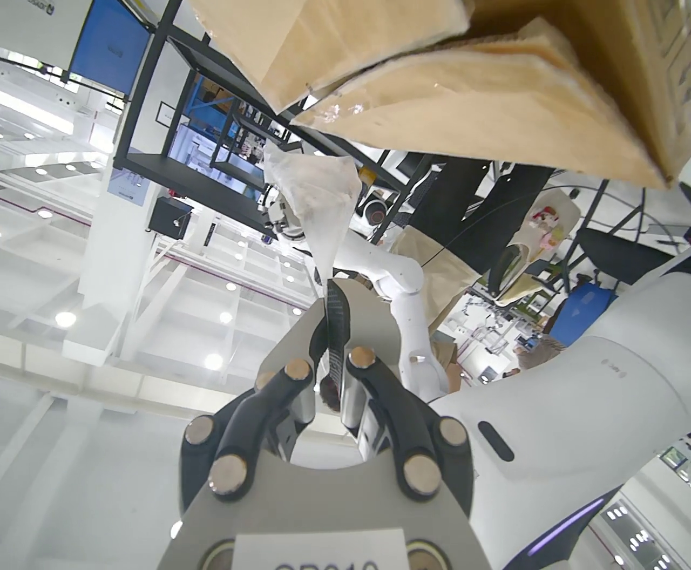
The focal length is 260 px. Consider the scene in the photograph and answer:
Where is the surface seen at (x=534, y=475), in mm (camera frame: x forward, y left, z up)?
(336, -267, -264)

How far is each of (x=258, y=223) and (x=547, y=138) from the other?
0.760 metres

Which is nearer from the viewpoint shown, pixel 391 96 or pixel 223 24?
pixel 391 96

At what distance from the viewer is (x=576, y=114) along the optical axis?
76 mm

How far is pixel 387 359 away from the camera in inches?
3.55

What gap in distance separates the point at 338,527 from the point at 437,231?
3.165ft

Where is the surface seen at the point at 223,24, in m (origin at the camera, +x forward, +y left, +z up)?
(0.178, 0.089, 0.196)

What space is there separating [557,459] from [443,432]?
446mm

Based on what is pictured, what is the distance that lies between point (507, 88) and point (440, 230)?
898 mm

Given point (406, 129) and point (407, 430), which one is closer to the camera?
point (407, 430)

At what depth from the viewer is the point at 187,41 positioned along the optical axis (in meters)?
0.549

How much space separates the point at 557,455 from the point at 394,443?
1.503 feet

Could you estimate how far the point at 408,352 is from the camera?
0.553 metres

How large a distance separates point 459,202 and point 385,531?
1001 mm

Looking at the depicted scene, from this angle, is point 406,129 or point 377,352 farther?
point 406,129

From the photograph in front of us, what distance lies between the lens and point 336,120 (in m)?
0.230

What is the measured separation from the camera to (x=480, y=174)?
0.882 m

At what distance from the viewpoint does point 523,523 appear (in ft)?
1.009

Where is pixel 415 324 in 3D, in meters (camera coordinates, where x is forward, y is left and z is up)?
(0.562, -0.162, -0.092)

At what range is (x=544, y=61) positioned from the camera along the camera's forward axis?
0.201ft

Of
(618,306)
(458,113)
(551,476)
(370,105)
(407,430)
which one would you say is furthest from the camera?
(618,306)

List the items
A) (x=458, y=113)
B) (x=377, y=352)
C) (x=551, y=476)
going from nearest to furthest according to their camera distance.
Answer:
(x=377, y=352)
(x=458, y=113)
(x=551, y=476)

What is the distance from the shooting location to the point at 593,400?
0.377 meters
